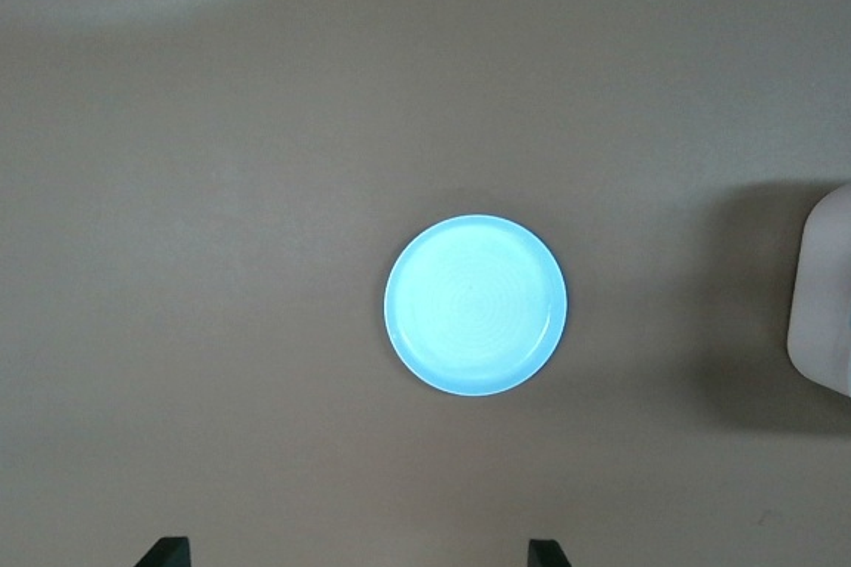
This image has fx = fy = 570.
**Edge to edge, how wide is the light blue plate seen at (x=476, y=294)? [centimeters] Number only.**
18.6

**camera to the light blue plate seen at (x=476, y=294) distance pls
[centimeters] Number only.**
59.8

